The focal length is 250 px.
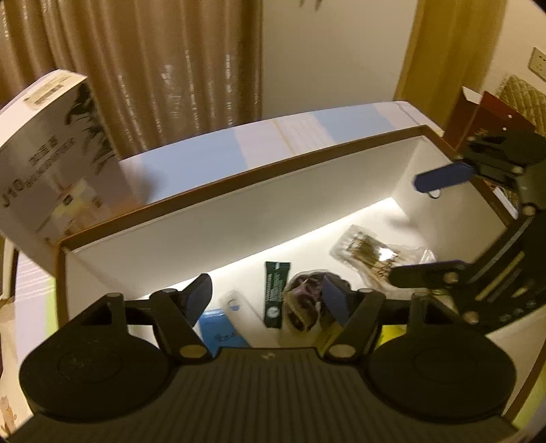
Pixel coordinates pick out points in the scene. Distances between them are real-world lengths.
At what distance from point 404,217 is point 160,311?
0.980 ft

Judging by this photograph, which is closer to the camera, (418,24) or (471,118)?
(471,118)

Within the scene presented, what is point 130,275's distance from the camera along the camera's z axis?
0.19 m

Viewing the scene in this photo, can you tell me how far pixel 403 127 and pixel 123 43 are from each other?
1093mm

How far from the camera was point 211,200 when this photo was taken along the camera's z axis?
0.16 metres

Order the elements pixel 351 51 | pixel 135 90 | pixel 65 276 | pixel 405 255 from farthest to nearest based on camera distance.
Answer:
pixel 135 90 → pixel 351 51 → pixel 405 255 → pixel 65 276

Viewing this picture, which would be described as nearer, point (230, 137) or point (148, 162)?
point (148, 162)

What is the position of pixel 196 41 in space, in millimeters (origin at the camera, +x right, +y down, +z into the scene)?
(-322, -788, 910)

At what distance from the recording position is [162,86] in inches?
40.79

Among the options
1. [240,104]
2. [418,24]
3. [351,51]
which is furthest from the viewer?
[240,104]

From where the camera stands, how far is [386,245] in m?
0.23

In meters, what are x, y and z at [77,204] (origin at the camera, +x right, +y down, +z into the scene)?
(-0.174, -0.011, 0.185)

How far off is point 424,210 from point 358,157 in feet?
0.42

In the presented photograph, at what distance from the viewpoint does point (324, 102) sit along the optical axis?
771 millimetres

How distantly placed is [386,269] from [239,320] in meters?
0.14

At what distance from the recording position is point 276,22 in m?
0.80

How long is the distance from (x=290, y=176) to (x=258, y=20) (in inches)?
44.29

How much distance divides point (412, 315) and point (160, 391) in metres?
0.08

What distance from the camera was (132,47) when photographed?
808 millimetres

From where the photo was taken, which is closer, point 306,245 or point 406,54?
point 306,245

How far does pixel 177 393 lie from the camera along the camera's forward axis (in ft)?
0.14

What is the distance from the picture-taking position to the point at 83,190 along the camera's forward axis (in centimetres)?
18.6

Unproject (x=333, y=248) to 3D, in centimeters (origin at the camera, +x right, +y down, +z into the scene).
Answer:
(7.0, 3.4, 26.3)
